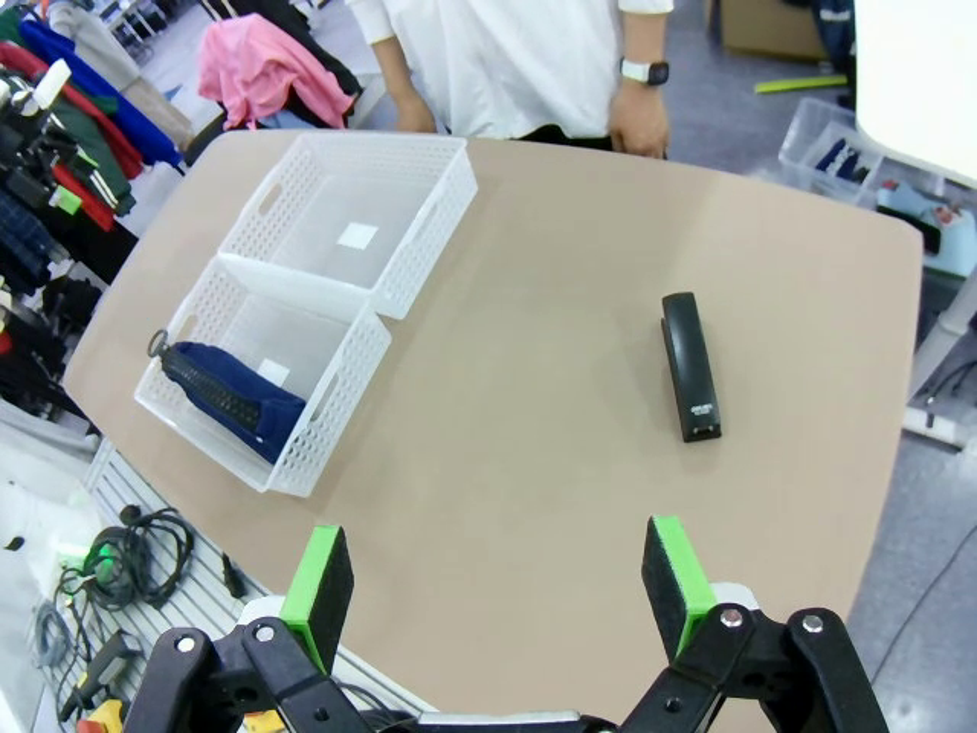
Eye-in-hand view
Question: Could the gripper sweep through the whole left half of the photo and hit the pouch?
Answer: yes

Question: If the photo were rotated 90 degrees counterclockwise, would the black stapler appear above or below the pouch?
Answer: above

